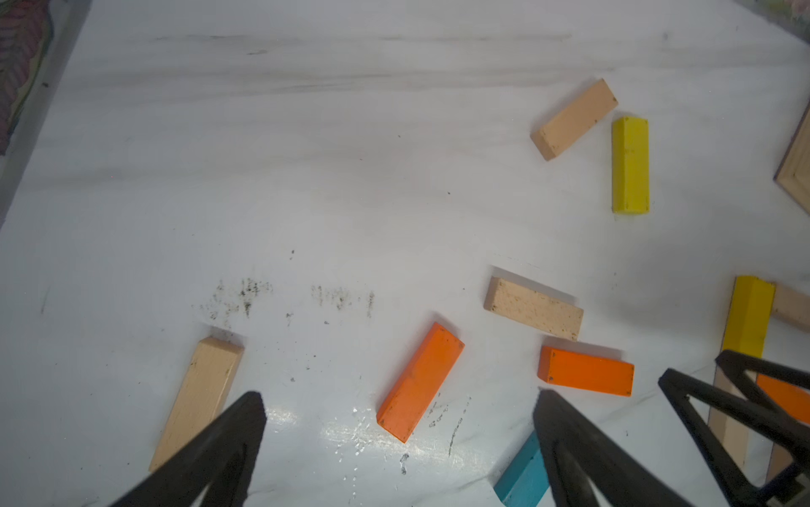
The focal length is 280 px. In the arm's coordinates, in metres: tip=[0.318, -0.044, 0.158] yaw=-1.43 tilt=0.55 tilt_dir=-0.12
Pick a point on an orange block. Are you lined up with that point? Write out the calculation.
Orange block: at (431, 363)
Going straight down, the gripper lands at: (374, 322)
Error right in the picture: about 0.047 m
Error up in the picture: about -0.031 m
Picture right, in the arm's axes = (cos(yaw), sin(yaw)) = (cos(-1.43), sin(-1.43)) = (0.140, -0.990)
Picture up, in the arm's axes = (-sin(yaw), cos(yaw)) = (0.990, 0.140)
Move = error right * picture right + error up * picture up = 0.047 * (0.140, -0.990) + (-0.031) * (0.990, 0.140) = (-0.024, -0.051) m
Goal = tip + move = (0.318, -0.044) + (-0.024, -0.051) = (0.294, -0.095) m
Distance to move = sqrt((-0.024)^2 + (-0.051)^2) = 0.056 m
Lined up (within 0.02 m)? 0.056 >= 0.02, so no
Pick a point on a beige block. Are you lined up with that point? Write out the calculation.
Beige block: at (513, 301)
Going straight down, the gripper lands at: (374, 322)
Error right in the picture: about 0.121 m
Error up in the picture: about 0.015 m
Picture right, in the arm's axes = (cos(yaw), sin(yaw)) = (cos(-1.43), sin(-1.43)) = (0.140, -0.990)
Picture up, in the arm's axes = (-sin(yaw), cos(yaw)) = (0.990, 0.140)
Move = error right * picture right + error up * picture up = 0.121 * (0.140, -0.990) + 0.015 * (0.990, 0.140) = (0.032, -0.118) m
Goal = tip + move = (0.318, -0.044) + (0.032, -0.118) = (0.350, -0.162) m
Distance to move = sqrt(0.032^2 + (-0.118)^2) = 0.122 m
Lined up (within 0.02 m)? 0.122 >= 0.02, so no
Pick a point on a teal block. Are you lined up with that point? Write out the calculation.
Teal block: at (521, 486)
Going straight down, the gripper lands at: (374, 322)
Error right in the picture: about 0.126 m
Error up in the picture: about -0.132 m
Picture right, in the arm's axes = (cos(yaw), sin(yaw)) = (cos(-1.43), sin(-1.43)) = (0.140, -0.990)
Picture up, in the arm's axes = (-sin(yaw), cos(yaw)) = (0.990, 0.140)
Move = error right * picture right + error up * picture up = 0.126 * (0.140, -0.990) + (-0.132) * (0.990, 0.140) = (-0.113, -0.143) m
Goal = tip + move = (0.318, -0.044) + (-0.113, -0.143) = (0.205, -0.187) m
Distance to move = sqrt((-0.113)^2 + (-0.143)^2) = 0.182 m
Lined up (within 0.02 m)? 0.182 >= 0.02, so no
